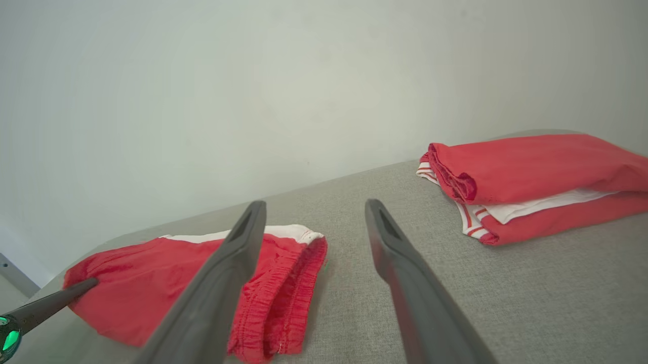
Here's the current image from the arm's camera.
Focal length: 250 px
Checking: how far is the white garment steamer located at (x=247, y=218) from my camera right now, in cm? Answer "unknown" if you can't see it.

unknown

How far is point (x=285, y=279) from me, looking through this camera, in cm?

Roughly 23.4 centimetres.

